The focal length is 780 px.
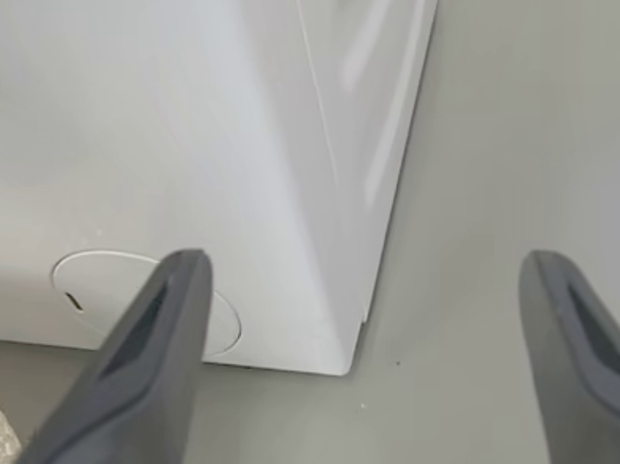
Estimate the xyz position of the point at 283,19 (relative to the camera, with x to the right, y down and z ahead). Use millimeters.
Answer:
(-10, -79, 286)

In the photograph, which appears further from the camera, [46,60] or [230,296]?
[230,296]

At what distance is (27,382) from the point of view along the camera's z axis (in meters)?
0.504

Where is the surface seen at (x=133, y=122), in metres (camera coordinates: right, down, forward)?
(-0.069, -0.043, 0.308)

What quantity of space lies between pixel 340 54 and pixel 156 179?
104mm

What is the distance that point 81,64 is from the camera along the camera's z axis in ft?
0.946

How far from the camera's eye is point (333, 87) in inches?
14.00

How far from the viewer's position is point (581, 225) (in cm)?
51.5

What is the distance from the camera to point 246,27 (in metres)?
0.259

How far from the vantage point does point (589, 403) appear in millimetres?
80

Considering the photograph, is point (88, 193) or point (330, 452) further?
point (330, 452)

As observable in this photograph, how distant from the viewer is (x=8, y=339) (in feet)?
1.681

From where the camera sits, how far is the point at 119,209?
36.2 cm

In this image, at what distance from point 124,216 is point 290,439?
0.171 meters

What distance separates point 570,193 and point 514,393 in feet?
0.514

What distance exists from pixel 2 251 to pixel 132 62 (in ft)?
0.606

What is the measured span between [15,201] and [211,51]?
161 mm

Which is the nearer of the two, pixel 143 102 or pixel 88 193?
pixel 143 102

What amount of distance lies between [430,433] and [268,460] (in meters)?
0.090

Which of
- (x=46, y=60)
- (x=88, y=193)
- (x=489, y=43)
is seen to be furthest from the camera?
(x=489, y=43)

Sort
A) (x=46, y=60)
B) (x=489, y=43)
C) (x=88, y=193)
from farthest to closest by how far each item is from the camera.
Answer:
1. (x=489, y=43)
2. (x=88, y=193)
3. (x=46, y=60)

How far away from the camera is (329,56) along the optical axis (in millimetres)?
346

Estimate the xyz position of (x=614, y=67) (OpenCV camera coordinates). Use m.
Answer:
(0.241, -0.131, 0.607)
